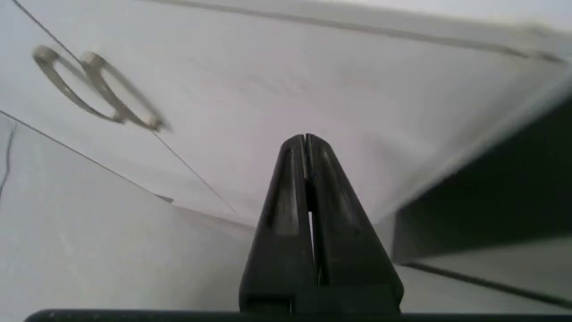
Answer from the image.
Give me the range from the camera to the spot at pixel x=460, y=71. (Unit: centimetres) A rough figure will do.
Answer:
It's about 15 centimetres away.
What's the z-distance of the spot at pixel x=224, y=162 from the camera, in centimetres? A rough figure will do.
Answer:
Around 39 centimetres.
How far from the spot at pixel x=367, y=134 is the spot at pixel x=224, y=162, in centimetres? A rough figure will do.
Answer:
~22 centimetres
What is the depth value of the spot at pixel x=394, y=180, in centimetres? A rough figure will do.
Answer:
About 29 centimetres from the camera.
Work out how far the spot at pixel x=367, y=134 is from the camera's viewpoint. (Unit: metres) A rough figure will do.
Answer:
0.23 metres, roughly.
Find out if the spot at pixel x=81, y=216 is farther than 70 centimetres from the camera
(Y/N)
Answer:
Y
